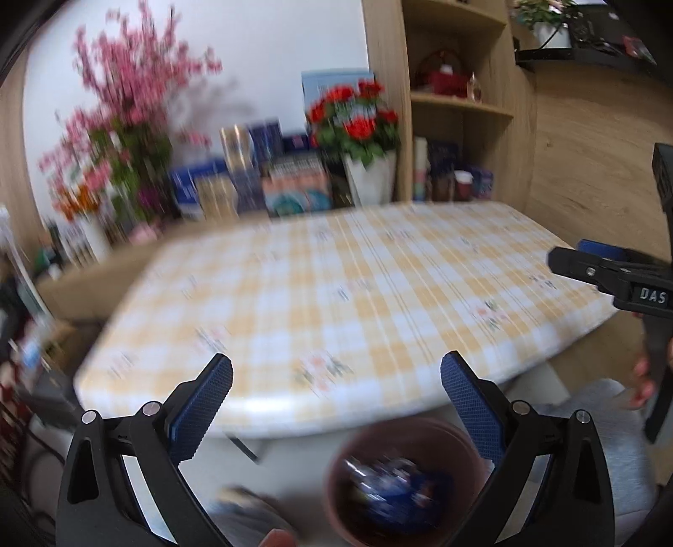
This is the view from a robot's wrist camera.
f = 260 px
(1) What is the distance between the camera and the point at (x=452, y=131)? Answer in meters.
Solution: about 0.929 m
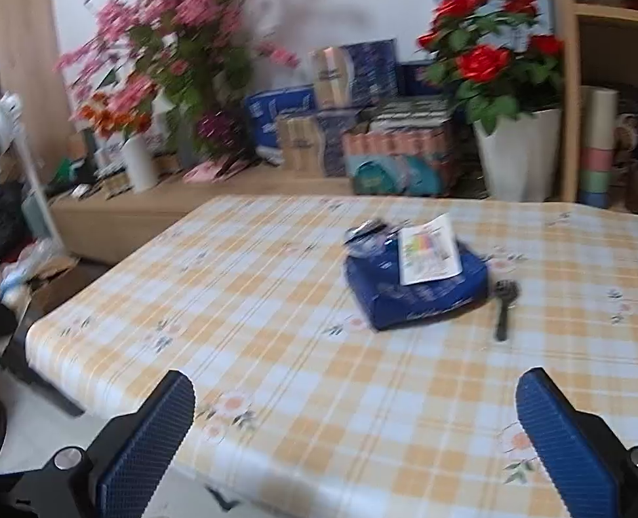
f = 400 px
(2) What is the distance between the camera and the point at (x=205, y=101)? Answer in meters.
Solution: about 1.168 m
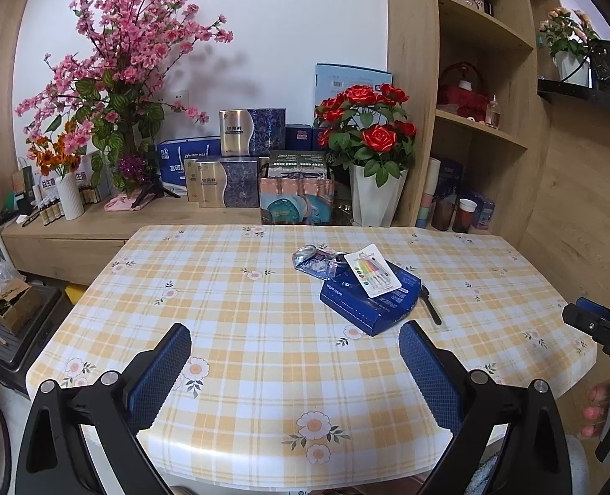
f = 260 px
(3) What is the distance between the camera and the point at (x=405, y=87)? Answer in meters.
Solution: about 0.665 m
